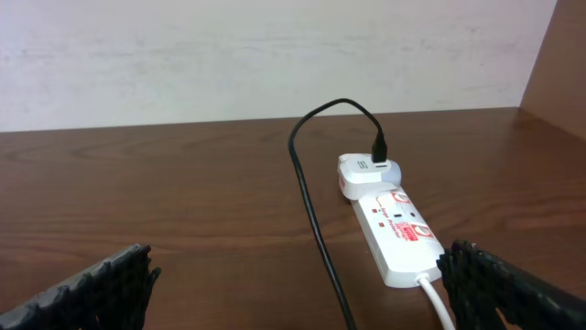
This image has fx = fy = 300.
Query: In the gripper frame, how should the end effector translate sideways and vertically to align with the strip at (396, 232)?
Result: Right: 0.105 m; down: 0.116 m
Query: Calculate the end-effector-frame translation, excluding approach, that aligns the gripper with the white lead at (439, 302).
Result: Right: 0.125 m; down: 0.138 m
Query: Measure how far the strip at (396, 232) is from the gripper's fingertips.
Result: About 0.232 m
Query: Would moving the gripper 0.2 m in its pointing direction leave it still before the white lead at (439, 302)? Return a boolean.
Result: False
